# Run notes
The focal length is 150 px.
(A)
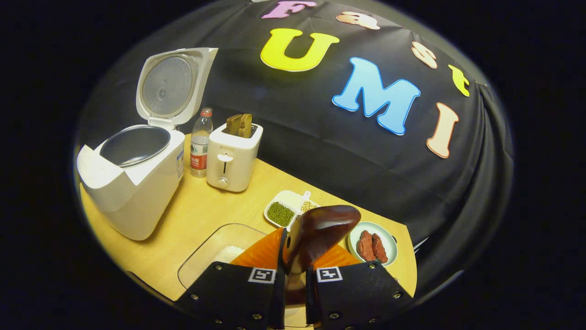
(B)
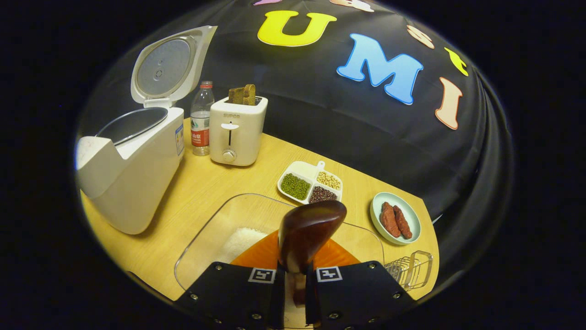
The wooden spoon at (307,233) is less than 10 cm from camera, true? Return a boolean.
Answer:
True
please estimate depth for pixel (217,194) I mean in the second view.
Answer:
About 26.7 cm from the camera.
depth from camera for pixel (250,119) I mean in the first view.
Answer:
It's about 38.1 cm away.
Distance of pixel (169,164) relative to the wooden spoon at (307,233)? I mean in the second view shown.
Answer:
Around 26.4 cm, point to point.
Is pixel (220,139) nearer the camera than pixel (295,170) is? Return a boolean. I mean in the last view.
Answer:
True
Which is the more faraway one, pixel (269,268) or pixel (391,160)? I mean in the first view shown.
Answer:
Looks like pixel (391,160).
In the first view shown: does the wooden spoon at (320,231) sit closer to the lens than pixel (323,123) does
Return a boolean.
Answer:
True
